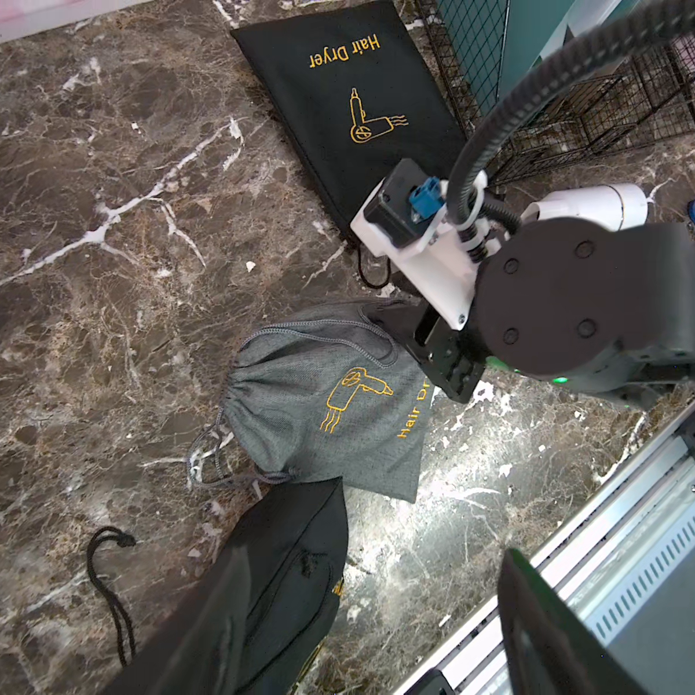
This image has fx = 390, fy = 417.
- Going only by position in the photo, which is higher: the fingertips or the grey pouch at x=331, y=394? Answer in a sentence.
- In the photo, the grey pouch at x=331, y=394 appears higher than the fingertips.
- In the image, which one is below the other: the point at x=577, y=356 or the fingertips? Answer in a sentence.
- In the image, the fingertips are below the point at x=577, y=356.
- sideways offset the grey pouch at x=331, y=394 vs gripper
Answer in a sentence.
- Lining my fingers up with the grey pouch at x=331, y=394 takes a sideways move of 1.4 inches left.
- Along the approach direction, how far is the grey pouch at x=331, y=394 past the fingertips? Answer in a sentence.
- Along where the gripper points, the separation between its tips and the grey pouch at x=331, y=394 is 9.2 inches.
